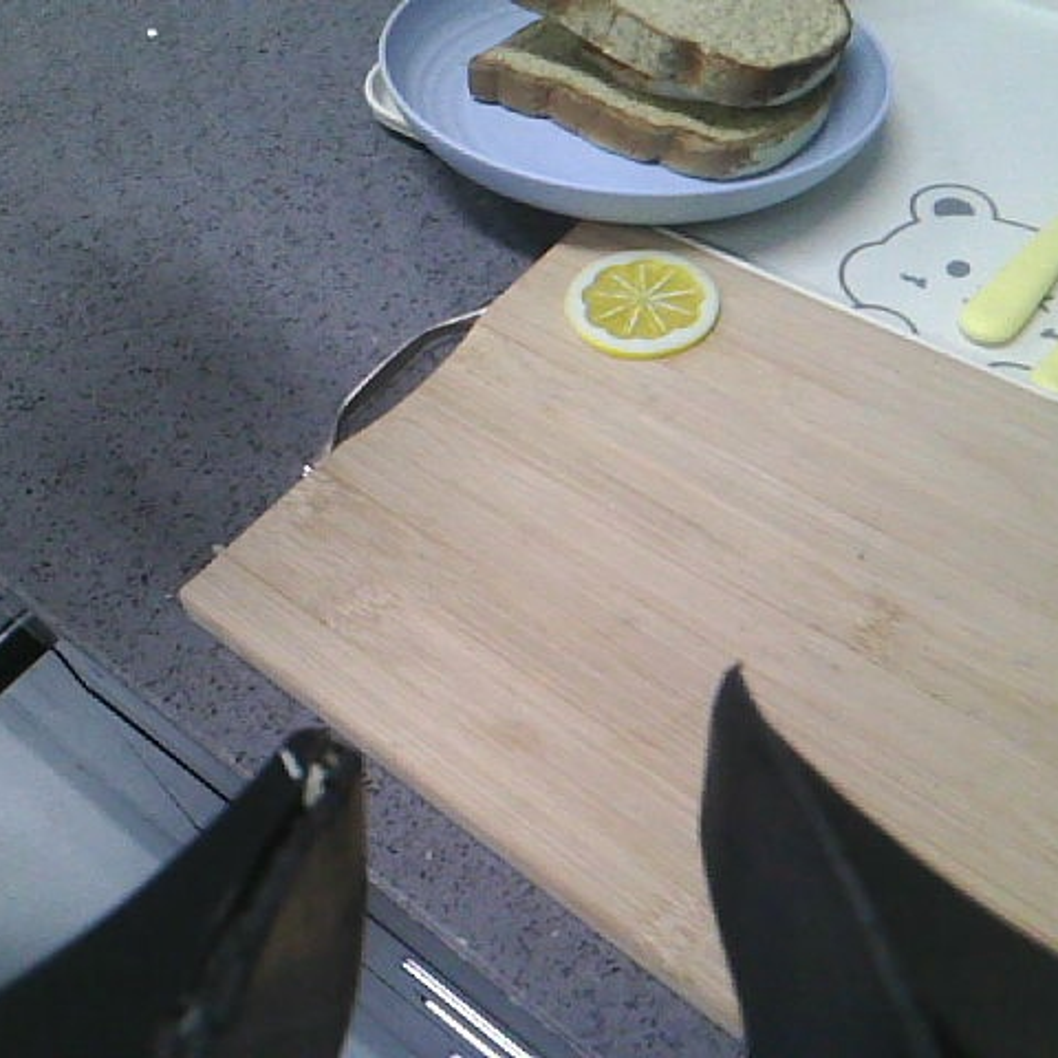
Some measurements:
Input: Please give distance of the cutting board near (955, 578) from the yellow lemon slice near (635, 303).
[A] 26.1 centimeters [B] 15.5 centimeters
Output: [B] 15.5 centimeters
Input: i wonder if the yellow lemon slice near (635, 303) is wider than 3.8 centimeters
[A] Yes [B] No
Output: [A] Yes
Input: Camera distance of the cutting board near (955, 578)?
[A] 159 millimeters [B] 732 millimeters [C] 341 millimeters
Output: [C] 341 millimeters
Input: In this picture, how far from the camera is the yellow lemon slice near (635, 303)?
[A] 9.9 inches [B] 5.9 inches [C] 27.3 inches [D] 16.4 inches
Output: [D] 16.4 inches
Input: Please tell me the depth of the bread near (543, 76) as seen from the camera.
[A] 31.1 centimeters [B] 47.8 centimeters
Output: [B] 47.8 centimeters
